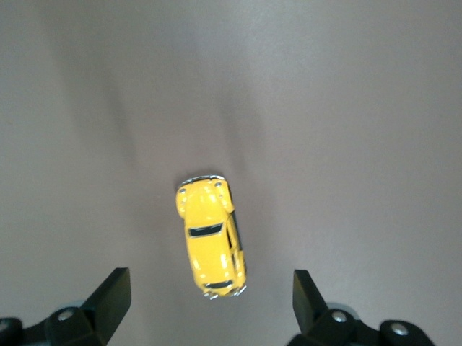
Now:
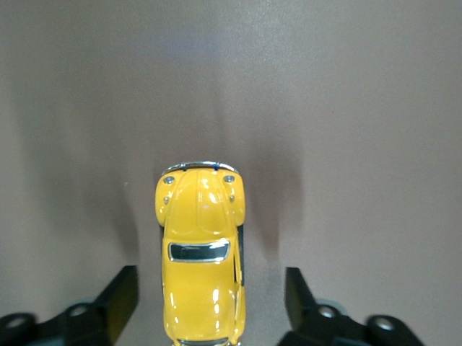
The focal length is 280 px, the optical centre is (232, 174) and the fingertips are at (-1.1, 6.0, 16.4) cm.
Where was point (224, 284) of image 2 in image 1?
[223, 247]
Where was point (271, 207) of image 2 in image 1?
[250, 198]
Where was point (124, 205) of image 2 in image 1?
[157, 209]
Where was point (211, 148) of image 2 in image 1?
[206, 166]
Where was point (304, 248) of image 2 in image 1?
[275, 220]
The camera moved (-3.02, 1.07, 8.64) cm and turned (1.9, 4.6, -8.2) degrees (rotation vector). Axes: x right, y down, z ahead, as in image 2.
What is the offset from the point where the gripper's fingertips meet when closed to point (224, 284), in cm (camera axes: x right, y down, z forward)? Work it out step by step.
Same point in image 1: (223, 247)
Lens distortion: small
Corrected for the turn = (223, 247) rotated by (-1.9, -4.6, 8.2) degrees = (189, 254)
Shift in x = 189 - 224 = -35 px
Pixels from centre = 189 - 232 = -43 px
Depth = (focal length × move right - pixels from centre × move ahead) / shift = (280 × (-3.02) - (-43) × 8.64) / (-35) = (-845.6 - (-371.52)) / (-35) = -474.08 / (-35) = 13.5 cm
Right of the camera = (x - centre x) × depth / focal length = (224 - 232) × 13.5 / 280 = -0.4 cm
Down from the camera = (y - centre y) × depth / focal length = (284 - 174) × 13.5 / 280 = 5.3 cm
Offset = (right, down, depth) - fingertips = (-0.4, 5.3, 13.5) - (-1.1, 6.0, 16.4) = (0.7, -0.7, -2.9) cm
Would the fingertips close on that exact spot? maybe
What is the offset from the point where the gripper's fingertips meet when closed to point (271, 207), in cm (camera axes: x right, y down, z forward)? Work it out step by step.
Same point in image 1: (250, 198)
Lens distortion: small
Corrected for the turn = (250, 198) rotated by (-1.9, -4.6, 8.2) degrees = (223, 208)
Shift in x = 223 - 271 = -48 px
Pixels from centre = 223 - 232 = -9 px
Depth = (focal length × move right - pixels from centre × move ahead) / shift = (280 × (-3.02) - (-9) × 8.64) / (-48) = (-845.6 - (-77.76)) / (-48) = -767.84 / (-48) = 16.0 cm
Right of the camera = (x - centre x) × depth / focal length = (271 - 232) × 16.0 / 280 = 2.2 cm
Down from the camera = (y - centre y) × depth / focal length = (207 - 174) × 16.0 / 280 = 1.9 cm
Offset = (right, down, depth) - fingertips = (2.2, 1.9, 16.0) - (-1.1, 6.0, 16.4) = (3.3, -4.1, -0.4) cm
Would the fingertips close on that exact spot? no
